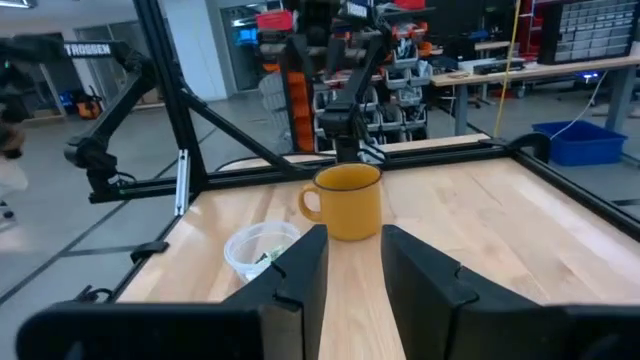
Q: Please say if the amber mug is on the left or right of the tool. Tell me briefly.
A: Right, that's it.
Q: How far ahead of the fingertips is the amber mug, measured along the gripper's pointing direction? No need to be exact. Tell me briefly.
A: Close to 14 inches.
